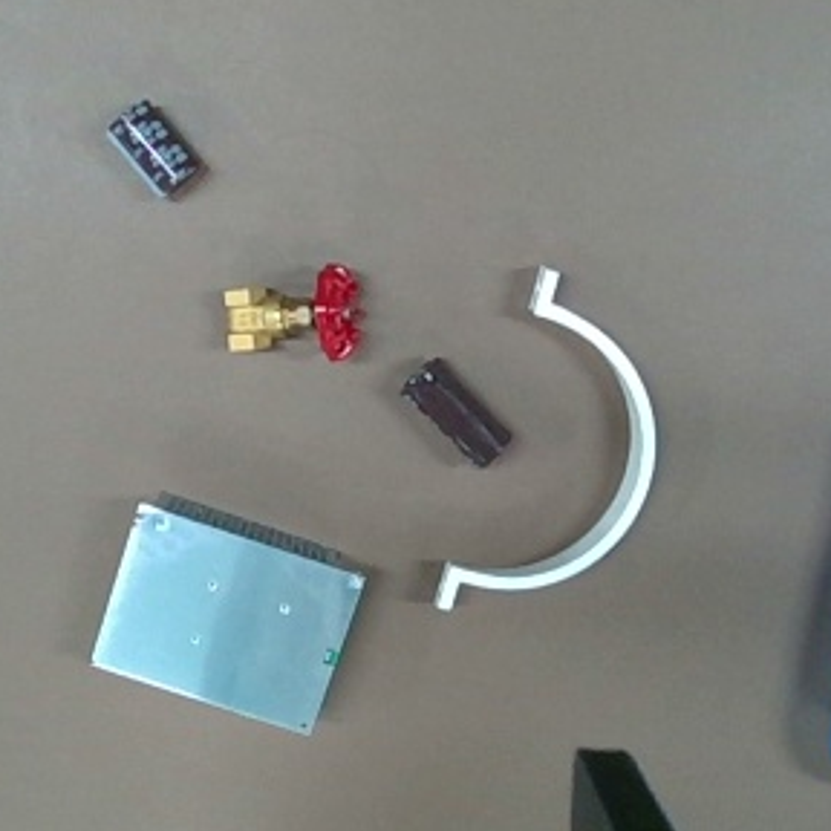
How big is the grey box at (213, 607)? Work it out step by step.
Real size ≈ 12.7 cm
Opposite edges: (120, 576), (339, 649)
Size in pixels = √((339 − 120)² + (649 − 576)²) = 231 px
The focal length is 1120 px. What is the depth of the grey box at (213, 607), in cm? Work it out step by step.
Distance = focal length × real size / size in pixels = 1120 × 12.7 / 231 = 61.6 cm
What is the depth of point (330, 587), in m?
0.613
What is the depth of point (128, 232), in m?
0.628
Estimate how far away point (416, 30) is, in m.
0.609
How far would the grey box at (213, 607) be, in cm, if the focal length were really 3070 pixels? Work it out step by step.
Distance = focal length × real size / size in pixels = 3070 × 12.7 / 231 = 168.8 cm
